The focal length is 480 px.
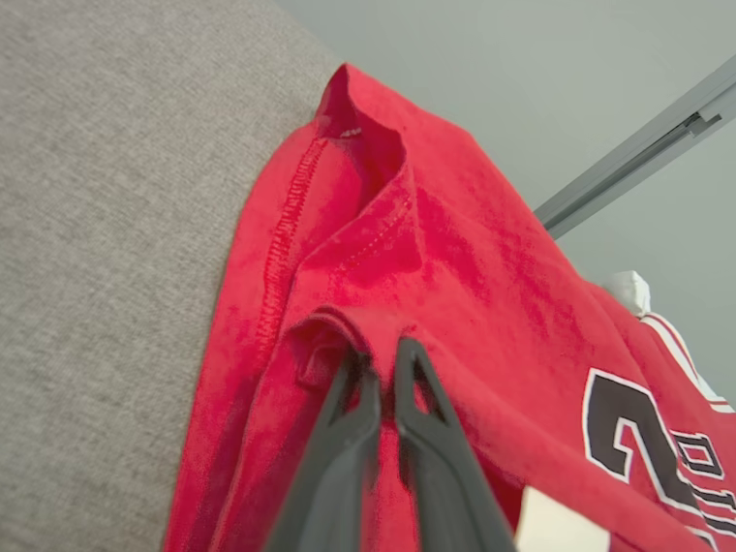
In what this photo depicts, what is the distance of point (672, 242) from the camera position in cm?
62.0

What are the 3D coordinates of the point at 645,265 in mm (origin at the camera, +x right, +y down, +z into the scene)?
(390, -14, 652)

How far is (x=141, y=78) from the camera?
161mm

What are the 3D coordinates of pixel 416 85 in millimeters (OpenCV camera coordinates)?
(55, -217, 546)

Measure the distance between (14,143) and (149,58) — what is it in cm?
6.8

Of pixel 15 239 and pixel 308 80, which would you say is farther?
pixel 308 80

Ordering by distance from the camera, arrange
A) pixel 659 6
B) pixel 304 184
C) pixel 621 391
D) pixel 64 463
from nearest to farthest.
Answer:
pixel 64 463 → pixel 304 184 → pixel 621 391 → pixel 659 6

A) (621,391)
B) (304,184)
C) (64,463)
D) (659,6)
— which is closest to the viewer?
(64,463)

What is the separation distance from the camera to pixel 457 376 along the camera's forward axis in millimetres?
110

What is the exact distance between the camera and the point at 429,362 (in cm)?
9.3

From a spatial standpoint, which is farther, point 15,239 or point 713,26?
point 713,26

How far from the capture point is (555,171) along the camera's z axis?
0.587 meters

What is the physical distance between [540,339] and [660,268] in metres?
0.577

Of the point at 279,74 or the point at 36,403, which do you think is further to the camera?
the point at 279,74

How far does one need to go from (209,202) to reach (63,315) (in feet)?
0.181

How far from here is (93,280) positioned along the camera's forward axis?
112 mm

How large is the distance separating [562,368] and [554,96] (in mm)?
433

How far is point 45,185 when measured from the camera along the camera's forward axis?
0.118 m

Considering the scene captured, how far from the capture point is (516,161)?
588 millimetres

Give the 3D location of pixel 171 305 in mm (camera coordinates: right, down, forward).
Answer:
(-48, 7, 120)

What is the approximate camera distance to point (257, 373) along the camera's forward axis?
0.117m

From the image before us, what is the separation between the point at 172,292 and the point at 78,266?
0.069 ft

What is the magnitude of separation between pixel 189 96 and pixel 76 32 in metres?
0.038
